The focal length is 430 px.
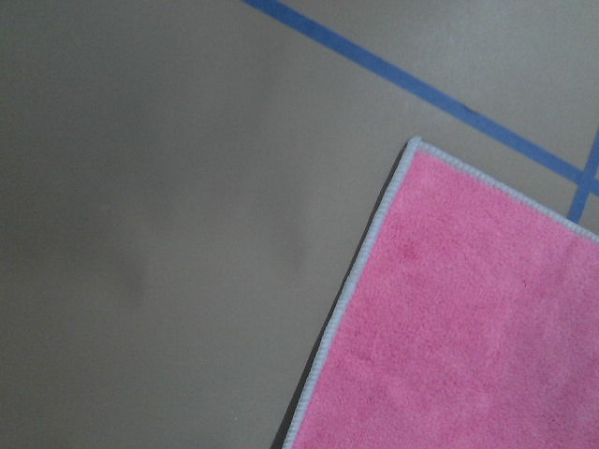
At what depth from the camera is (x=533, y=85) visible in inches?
11.04

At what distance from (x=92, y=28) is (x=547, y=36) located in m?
0.275

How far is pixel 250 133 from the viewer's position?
24.1cm

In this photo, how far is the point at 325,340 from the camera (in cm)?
25.3

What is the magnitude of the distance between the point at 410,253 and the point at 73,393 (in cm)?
20.1

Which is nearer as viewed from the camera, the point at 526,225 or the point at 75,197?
the point at 75,197

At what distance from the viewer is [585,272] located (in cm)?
29.2

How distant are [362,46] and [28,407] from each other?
266mm

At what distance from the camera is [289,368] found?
249 mm

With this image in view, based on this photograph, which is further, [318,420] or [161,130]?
[318,420]

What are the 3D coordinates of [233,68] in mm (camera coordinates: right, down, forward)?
(-36, -86, 238)

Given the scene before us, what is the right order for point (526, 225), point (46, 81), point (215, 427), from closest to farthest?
1. point (46, 81)
2. point (215, 427)
3. point (526, 225)

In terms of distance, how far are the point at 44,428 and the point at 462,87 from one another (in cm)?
30.4

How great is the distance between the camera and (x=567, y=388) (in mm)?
290

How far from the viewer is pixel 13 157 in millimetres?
215

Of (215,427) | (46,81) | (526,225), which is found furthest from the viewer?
(526,225)

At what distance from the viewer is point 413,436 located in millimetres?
264

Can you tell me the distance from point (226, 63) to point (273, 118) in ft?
0.127

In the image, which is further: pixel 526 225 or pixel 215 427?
pixel 526 225

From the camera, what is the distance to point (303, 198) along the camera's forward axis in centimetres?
24.8

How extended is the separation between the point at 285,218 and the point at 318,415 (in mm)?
117

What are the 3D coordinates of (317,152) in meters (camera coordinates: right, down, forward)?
(0.010, -0.042, 0.249)

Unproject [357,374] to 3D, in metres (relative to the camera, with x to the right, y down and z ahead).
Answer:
(0.034, 0.088, 0.257)
